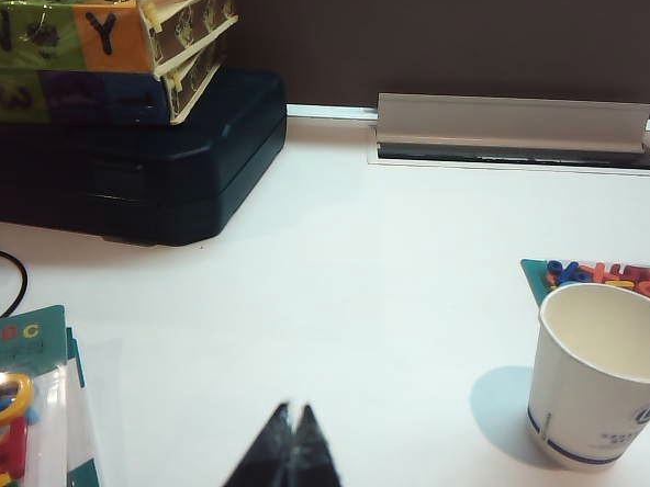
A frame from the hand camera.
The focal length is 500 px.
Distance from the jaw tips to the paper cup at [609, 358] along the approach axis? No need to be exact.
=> Approximately 16 cm.
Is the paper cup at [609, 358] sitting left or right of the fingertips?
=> The paper cup at [609, 358]? right.
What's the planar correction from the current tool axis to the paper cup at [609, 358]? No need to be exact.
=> The gripper should go 17 cm right and 13 cm down.
